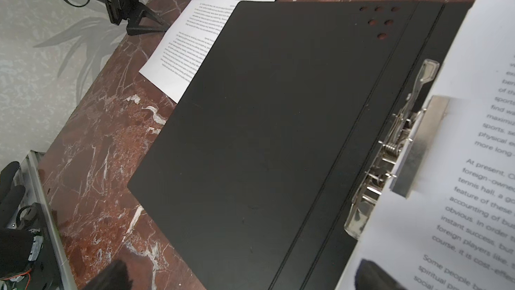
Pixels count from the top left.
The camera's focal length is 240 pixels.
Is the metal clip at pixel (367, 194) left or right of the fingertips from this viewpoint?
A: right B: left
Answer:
A: right
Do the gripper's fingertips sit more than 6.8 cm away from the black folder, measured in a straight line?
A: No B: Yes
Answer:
B: Yes
